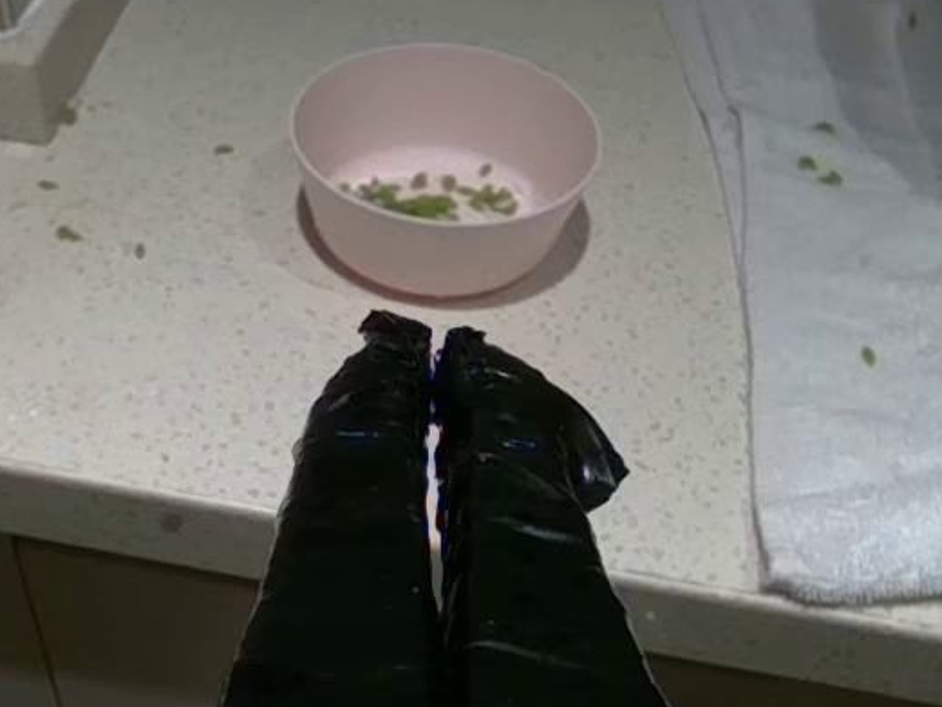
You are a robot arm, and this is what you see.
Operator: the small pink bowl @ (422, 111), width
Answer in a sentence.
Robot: That'd be about 114 mm.
